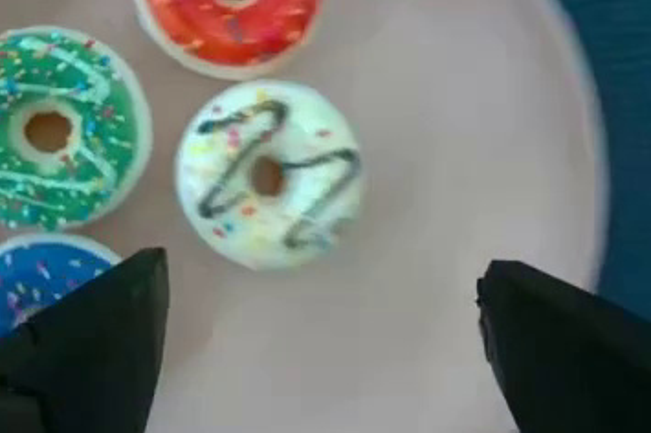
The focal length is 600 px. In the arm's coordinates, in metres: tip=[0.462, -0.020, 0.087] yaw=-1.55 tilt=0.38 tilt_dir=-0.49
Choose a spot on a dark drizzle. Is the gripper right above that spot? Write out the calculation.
Dark drizzle: pixel (314, 162)
Going straight down, the gripper lands at: (286, 249)
Gap right in the image ≈ 0.006 m
Gap up in the image ≈ 0.021 m
Image right, in the arm's axes = (cos(yaw), sin(yaw)) = (cos(-1.55), sin(-1.55)) = (0.021, -1.000)
Image up, in the arm's axes = (-sin(yaw), cos(yaw)) = (1.000, 0.021)
Move = gap right · image right + gap up · image up = 0.006 · (0.021, -1.000) + 0.021 · (1.000, 0.021) = (0.021, -0.006) m
Target = tip + move = (0.462, -0.020) + (0.021, -0.006) = (0.483, -0.026) m
Length of the move = √(0.021² + (-0.006)²) = 0.022 m
Lined up (within 0.02 m)? 0.022 ≥ 0.02, so no
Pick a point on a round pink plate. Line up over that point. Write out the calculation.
Round pink plate: pixel (455, 114)
Going straight down, the gripper lands at: (286, 249)
Gap right in the image ≈ 0.054 m
Gap up in the image ≈ 0.036 m
Image right, in the arm's axes = (cos(yaw), sin(yaw)) = (cos(-1.55), sin(-1.55)) = (0.021, -1.000)
Image up, in the arm's axes = (-sin(yaw), cos(yaw)) = (1.000, 0.021)
Move = gap right · image right + gap up · image up = 0.054 · (0.021, -1.000) + 0.036 · (1.000, 0.021) = (0.037, -0.053) m
Target = tip + move = (0.462, -0.020) + (0.037, -0.053) = (0.499, -0.073) m
Length of the move = √(0.037² + (-0.053)²) = 0.065 m
Already lined up (within 0.02 m)? 0.065 ≥ 0.02, so no
